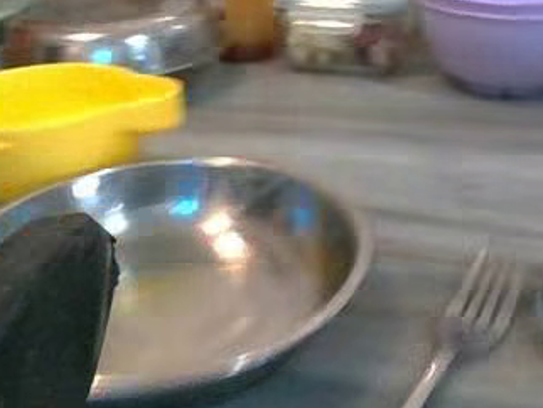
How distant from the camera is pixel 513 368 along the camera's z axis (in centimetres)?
22.8

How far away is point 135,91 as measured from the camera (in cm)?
36.0

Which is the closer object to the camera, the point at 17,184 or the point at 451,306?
the point at 451,306

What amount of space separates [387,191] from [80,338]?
0.283 metres

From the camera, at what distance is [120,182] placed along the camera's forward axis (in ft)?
1.023

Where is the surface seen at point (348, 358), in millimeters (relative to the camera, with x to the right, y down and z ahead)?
(27, 54, 237)

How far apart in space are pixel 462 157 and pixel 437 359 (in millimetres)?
186

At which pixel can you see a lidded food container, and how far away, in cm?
(351, 12), 50.6 cm

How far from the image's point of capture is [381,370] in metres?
0.231

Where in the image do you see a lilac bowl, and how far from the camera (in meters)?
[521, 24], 0.427 meters

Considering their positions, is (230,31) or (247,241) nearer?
(247,241)

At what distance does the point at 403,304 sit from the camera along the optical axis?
0.863ft

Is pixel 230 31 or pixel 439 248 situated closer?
pixel 439 248

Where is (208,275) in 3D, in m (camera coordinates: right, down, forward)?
(-0.025, 0.029, 0.280)

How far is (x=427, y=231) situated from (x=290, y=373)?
0.376ft

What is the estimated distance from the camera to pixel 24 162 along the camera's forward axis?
0.307m

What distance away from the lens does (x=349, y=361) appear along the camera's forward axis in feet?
0.775

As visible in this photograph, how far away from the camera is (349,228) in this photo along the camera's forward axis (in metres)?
0.260

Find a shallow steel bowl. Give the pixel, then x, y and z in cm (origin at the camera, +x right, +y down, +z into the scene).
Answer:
[182, 260], at (-3.7, 2.4, 29.1)

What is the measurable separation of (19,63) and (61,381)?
1.515 feet
